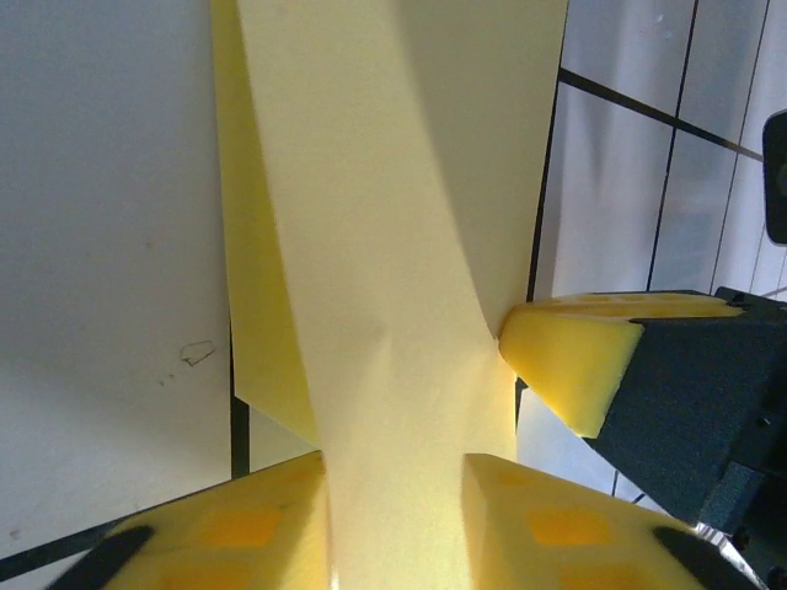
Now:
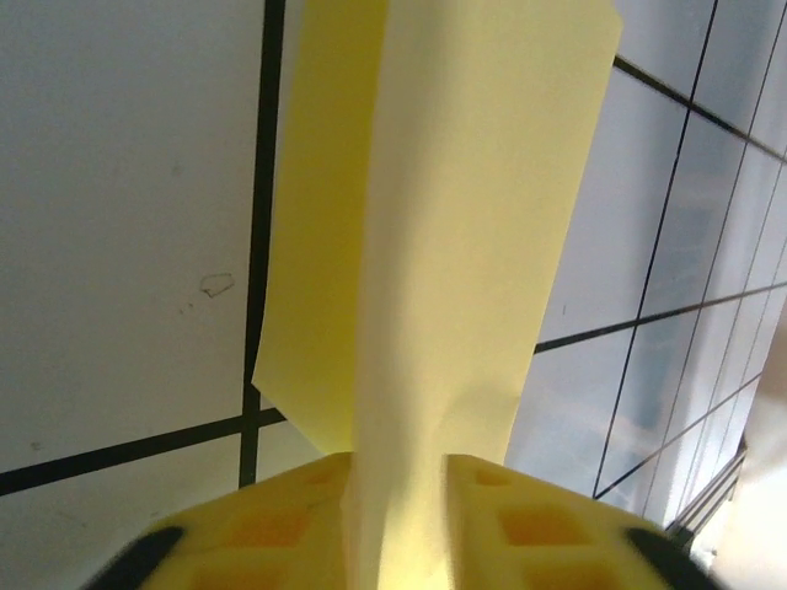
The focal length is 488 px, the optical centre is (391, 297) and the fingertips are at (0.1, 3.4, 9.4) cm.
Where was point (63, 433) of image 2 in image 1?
[45, 517]
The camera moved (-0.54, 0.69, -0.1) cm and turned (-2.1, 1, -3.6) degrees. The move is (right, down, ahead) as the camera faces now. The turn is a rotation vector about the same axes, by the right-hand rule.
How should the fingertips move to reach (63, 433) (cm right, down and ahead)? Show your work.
Same point in image 1: (45, 517)
Lens distortion: small
Without the rotation = (45, 517) rotated by (2.1, -1, 3.6) degrees = (25, 476)
Disparity in y = 476 - 433 = 43 px
Pixels from centre = 476 - 297 = 179 px
Depth = (focal length * move down - pixels from centre * move ahead) / disparity = (488 * 0.69 - 179 * (-0.1)) / 43 = (336.72 - (-17.9)) / 43 = 354.62 / 43 = 8.2 cm
Right of the camera = (x - centre x) * depth / focal length = (63 - 391) * 8.2 / 488 = -5.5 cm
Down from the camera = (y - centre y) * depth / focal length = (433 - 297) * 8.2 / 488 = 2.3 cm
Offset = (right, down, depth) - fingertips = (-5.5, 2.3, 8.2) - (0.1, 3.4, 9.4) = (-5.6, -1.1, -1.2) cm
If I closed now, would that point be between the fingertips? no
